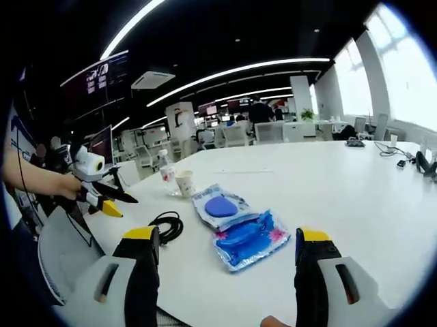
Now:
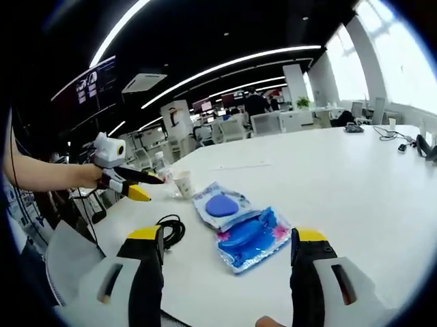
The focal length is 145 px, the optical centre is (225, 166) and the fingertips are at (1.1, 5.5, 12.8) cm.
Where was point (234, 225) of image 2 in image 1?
[232, 225]
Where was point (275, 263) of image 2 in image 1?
[271, 264]
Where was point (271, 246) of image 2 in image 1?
[268, 247]
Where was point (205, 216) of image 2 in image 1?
[204, 216]
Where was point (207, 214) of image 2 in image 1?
[206, 213]
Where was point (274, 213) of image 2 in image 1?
[272, 217]
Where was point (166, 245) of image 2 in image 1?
[163, 241]
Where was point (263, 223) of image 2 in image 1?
[261, 226]
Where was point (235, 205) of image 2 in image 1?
[234, 207]
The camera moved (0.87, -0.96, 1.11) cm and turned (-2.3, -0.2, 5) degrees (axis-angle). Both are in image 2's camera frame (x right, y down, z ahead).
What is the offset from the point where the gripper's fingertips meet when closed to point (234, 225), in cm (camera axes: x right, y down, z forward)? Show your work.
In image 1: (232, 225)
Lens distortion: small
Corrected for the turn = (232, 225) rotated by (2.3, 0.2, -5) degrees = (237, 218)
Shift in y = 218 - 225 = -7 px, too small to triangulate
Depth ≈ 28.8 cm
Right of the camera ≈ 2.0 cm
Down from the camera ≈ 12.5 cm
Offset = (right, down, depth) - fingertips = (2.0, 12.5, 28.8) - (1.1, 5.5, 12.8) = (0.9, 7.0, 16.0) cm
Would the fingertips close on that exact spot? no
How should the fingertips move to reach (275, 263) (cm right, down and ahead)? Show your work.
In image 1: (271, 264)
Lens distortion: too large to triangulate
Depth ≈ 18.5 cm
Right of the camera ≈ 8.2 cm
Down from the camera ≈ 15.9 cm
Offset = (right, down, depth) - fingertips = (8.2, 15.9, 18.5) - (1.1, 5.5, 12.8) = (7.1, 10.4, 5.7) cm
Would the fingertips close on that exact spot? no
